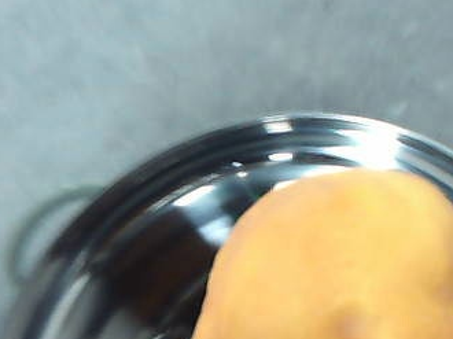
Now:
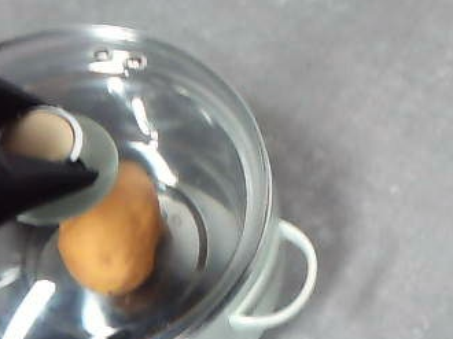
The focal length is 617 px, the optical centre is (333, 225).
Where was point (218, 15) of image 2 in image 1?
out of view
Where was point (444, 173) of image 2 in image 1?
out of view
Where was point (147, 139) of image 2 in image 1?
hidden
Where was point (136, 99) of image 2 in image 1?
hidden
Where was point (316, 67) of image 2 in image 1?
out of view
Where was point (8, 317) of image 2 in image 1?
out of view
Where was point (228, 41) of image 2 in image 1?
out of view
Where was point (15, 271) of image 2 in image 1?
out of view
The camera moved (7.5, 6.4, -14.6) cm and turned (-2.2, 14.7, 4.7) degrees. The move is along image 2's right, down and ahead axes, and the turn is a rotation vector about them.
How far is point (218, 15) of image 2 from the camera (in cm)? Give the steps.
Same point in image 1: out of view, so can't triangulate
Depth by eye ≈ 61.9 cm
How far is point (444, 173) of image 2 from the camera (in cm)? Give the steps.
Same point in image 1: out of view, so can't triangulate
Depth by eye ≈ 55.3 cm
